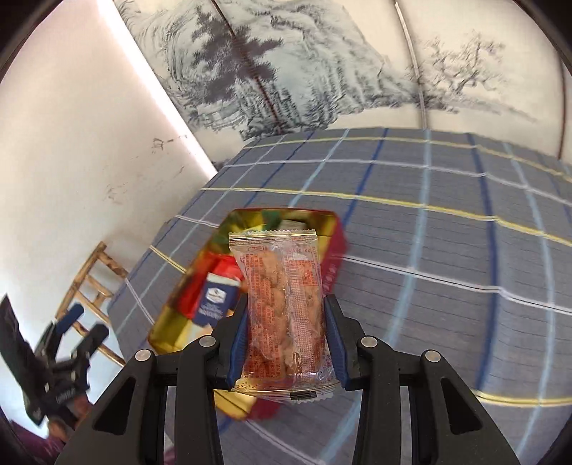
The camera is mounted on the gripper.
Question: How far does the camera sit from point column 219, row 305? No need to be exact.
Answer: around 24 centimetres

Question: What's the camera-distance offset of point column 160, row 227 beyond point column 414, row 148? No need to be exact.
Answer: around 62 centimetres

Question: Is point column 289, row 292 set back farther from the camera than point column 424, row 149? (Y/N)
Answer: N

Question: Estimate how far from the lens point column 321, row 177 is. No need to be exact.
Answer: around 40 centimetres

Question: Is point column 219, row 121 more distant from the camera than 64 centimetres? (Y/N)
Answer: Y

Question: Checking: how far is point column 289, row 292 from point column 414, row 148? No need to be exact.
Answer: around 41 centimetres

Question: How far do you reckon point column 160, row 227 is from point column 219, row 121? No need to be exact.
Answer: around 59 centimetres

